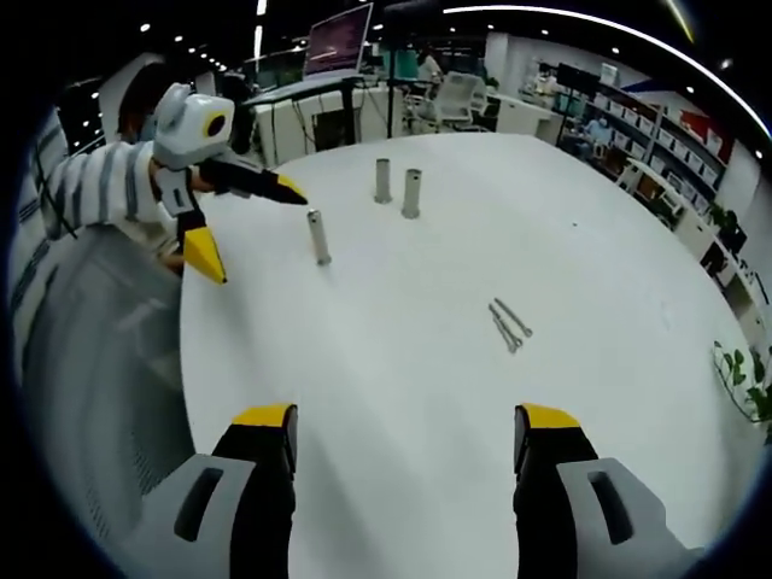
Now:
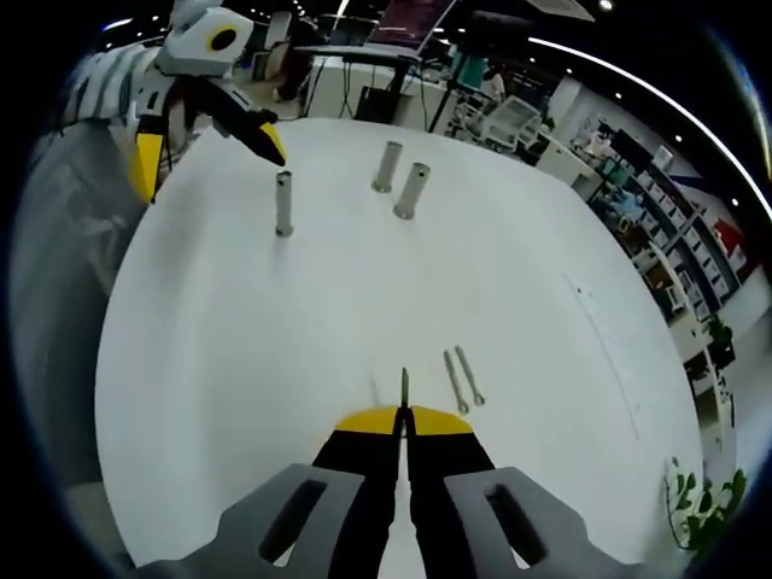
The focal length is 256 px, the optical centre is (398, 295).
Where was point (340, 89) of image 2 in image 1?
[297, 125]
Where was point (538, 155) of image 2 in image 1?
[494, 116]
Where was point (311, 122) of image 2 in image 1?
[298, 164]
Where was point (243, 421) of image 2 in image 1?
[357, 414]
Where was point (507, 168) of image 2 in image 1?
[474, 143]
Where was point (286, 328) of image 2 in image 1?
[363, 330]
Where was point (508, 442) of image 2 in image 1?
[563, 358]
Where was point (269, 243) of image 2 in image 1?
[315, 273]
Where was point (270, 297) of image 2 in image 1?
[339, 312]
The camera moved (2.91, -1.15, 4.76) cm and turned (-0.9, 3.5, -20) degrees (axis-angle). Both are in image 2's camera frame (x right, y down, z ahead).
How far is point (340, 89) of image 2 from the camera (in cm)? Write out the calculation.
Match in image 1: (297, 125)
Lens distortion: too large to triangulate
Estimated depth ≈ 136.3 cm
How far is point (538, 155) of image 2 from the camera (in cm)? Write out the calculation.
Match in image 1: (494, 116)
Lens distortion: too large to triangulate
Estimated depth ≈ 272.5 cm
